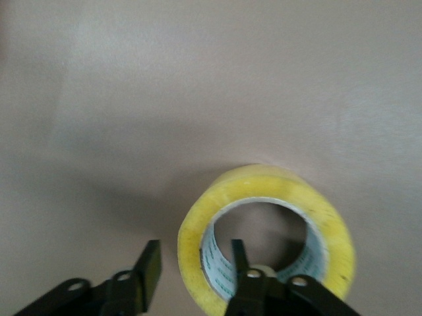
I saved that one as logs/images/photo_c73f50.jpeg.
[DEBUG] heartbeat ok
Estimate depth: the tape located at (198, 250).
6.5 inches
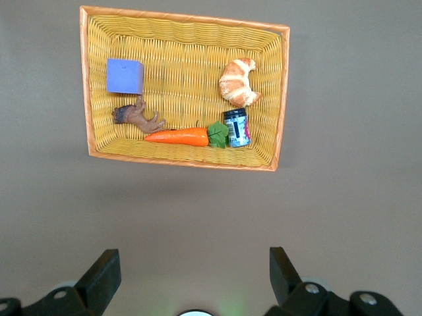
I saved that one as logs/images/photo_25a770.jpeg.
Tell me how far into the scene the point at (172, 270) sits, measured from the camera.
25.2 inches
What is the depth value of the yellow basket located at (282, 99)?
19.8 inches
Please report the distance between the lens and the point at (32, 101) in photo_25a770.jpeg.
21.9 inches
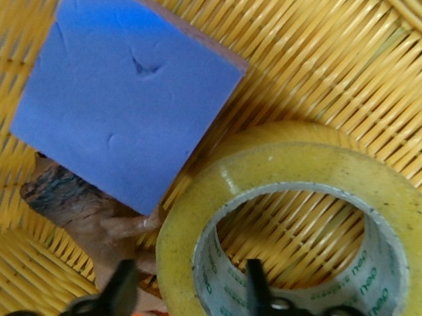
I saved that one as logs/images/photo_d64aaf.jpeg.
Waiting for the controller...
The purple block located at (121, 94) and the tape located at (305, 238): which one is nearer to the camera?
The purple block
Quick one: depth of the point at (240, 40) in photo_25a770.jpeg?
20.1 inches
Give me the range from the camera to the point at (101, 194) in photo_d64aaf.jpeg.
6.0 inches
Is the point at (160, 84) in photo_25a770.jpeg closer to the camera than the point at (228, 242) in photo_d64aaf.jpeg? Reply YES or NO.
NO
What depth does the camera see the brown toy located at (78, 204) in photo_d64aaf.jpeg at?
6.0 inches
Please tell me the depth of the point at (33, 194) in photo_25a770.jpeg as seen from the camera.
23.5 inches
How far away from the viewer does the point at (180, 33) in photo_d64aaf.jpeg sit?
3.6 inches
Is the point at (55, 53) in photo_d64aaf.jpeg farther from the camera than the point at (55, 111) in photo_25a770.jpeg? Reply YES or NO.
NO
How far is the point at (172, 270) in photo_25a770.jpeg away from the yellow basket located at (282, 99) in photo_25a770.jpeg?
19.1 inches
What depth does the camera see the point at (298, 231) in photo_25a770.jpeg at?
24.5 inches
